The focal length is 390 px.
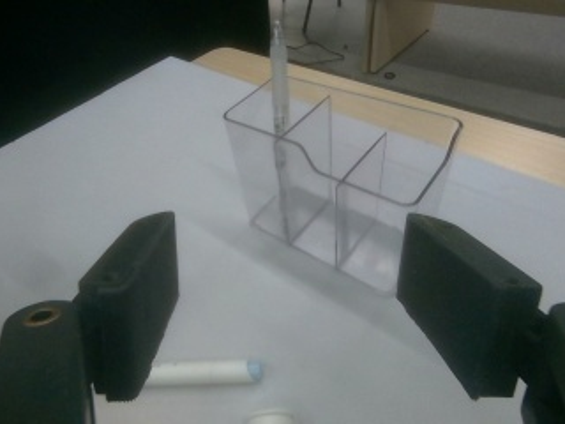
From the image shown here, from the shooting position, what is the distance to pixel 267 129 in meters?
0.275

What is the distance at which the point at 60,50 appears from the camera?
934mm

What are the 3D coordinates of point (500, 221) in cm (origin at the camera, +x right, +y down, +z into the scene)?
(16.0, 0.7, 29.5)

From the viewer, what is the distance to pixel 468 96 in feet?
5.280

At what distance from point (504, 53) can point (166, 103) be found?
187.3cm

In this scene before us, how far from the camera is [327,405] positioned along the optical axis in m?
0.215

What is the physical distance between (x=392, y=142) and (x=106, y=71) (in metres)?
1.053

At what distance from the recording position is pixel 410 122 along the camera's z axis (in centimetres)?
23.4

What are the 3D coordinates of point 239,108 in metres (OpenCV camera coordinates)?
(-0.029, -0.067, 0.249)

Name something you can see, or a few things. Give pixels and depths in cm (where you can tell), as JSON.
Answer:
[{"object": "white pen", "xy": [202, 371], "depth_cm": 22.2}, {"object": "organizer", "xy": [357, 166]}]

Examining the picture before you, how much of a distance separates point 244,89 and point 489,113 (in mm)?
1358

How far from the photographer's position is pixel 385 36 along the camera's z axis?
5.667ft

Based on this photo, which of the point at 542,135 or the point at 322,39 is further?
the point at 322,39

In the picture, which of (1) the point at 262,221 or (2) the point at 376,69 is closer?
(1) the point at 262,221

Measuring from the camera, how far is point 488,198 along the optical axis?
0.312 m

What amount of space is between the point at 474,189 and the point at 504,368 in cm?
27.5

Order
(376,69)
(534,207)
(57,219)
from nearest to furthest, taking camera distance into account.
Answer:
(534,207) → (57,219) → (376,69)

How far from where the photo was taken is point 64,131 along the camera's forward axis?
44.2 centimetres
